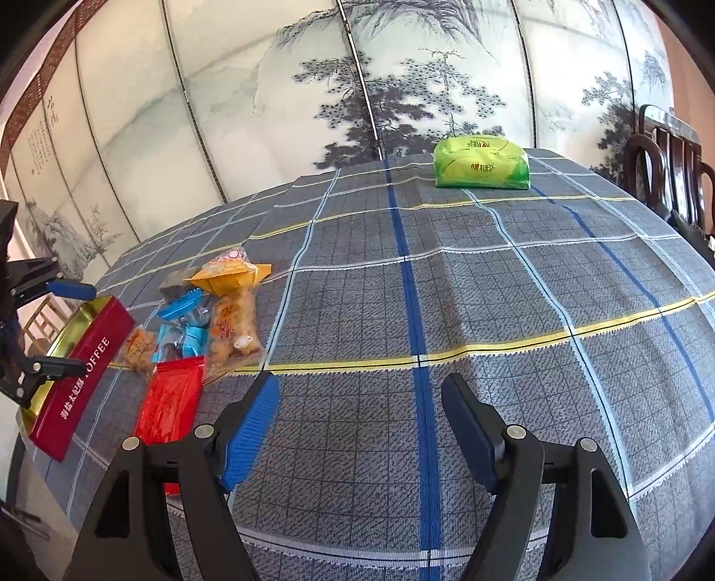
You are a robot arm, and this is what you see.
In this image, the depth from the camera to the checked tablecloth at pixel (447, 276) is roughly 20.4 centimetres.
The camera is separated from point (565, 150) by 59.6 centimetres.
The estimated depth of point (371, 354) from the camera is 16.8 centimetres.
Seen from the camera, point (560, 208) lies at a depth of 25.0 centimetres.
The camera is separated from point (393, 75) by 50.6 centimetres.
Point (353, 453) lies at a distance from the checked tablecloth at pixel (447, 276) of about 14.4 centimetres.
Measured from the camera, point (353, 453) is 12.3 centimetres away.
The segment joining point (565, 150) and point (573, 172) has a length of 46.0 centimetres.
